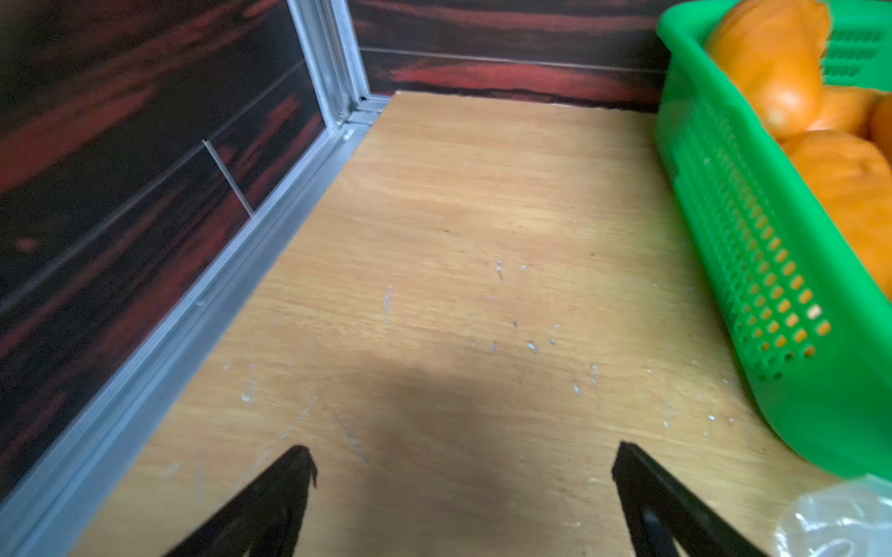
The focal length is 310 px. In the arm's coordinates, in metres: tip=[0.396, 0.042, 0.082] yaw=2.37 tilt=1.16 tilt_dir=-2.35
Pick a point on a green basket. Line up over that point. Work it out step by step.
Green basket: pixel (806, 310)
Where the gripper would land: (457, 495)
Error right in the image ~ 0.149 m
Error up in the image ~ 0.053 m
Image right, in the arm's axes = (cos(yaw), sin(yaw)) = (cos(2.37), sin(2.37)) = (-0.717, 0.697)
Image up, in the arm's axes = (-sin(yaw), cos(yaw)) = (-0.697, -0.717)
Move = error right * image right + error up * image up = 0.149 * (-0.717, 0.697) + 0.053 * (-0.697, -0.717) = (-0.144, 0.066) m
Target = tip + move = (0.396, 0.042) + (-0.144, 0.066) = (0.252, 0.108) m
Distance to move = sqrt((-0.144)**2 + 0.066**2) = 0.158 m
Lined up before moving (within 0.02 m)? 0.158 >= 0.02, so no
